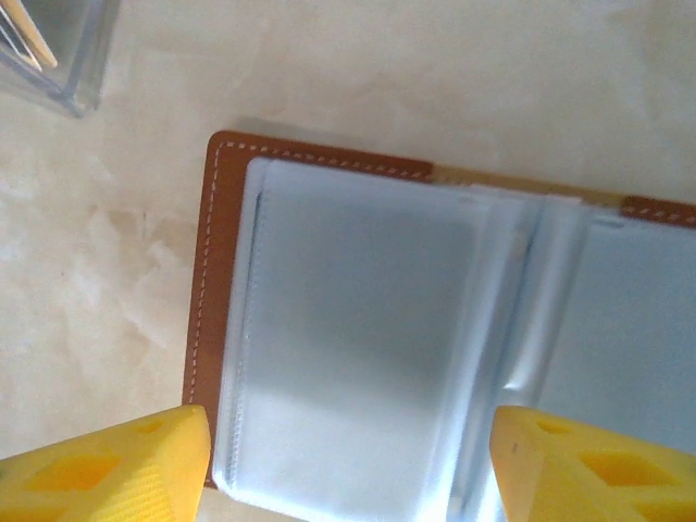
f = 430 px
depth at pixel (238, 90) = 11.5 cm
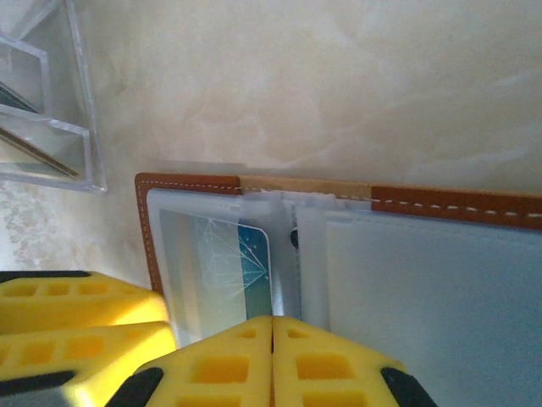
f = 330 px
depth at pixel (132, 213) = 16.1 cm
